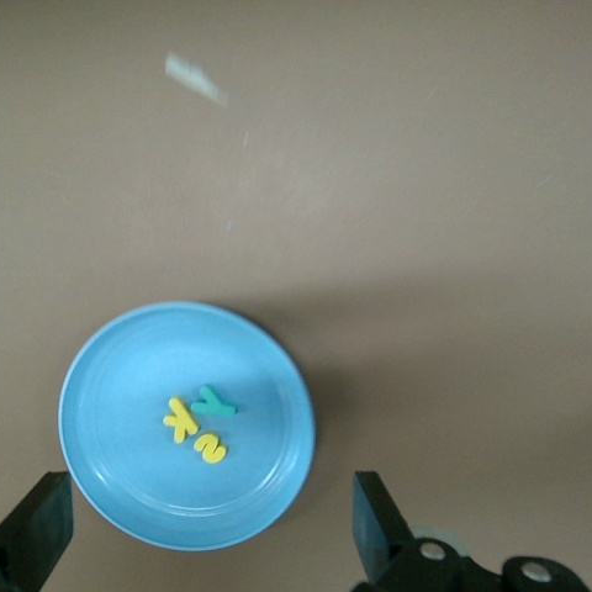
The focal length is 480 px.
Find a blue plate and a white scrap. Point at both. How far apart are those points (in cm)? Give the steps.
Blue plate: at (117, 458), depth ≈ 38.7 cm
White scrap: at (194, 77), depth ≈ 35.5 cm
Offset in the image plane ≈ 30.2 cm
Depth offset = 38.7 - 35.5 = 3.2 cm
Straight-line distance = sqrt(offset in the image plane^2 + depth offset^2) = sqrt(30.2^2 + 3.2^2) = 30.4 cm
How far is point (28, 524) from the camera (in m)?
0.120
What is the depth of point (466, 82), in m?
0.339
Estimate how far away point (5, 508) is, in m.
0.413
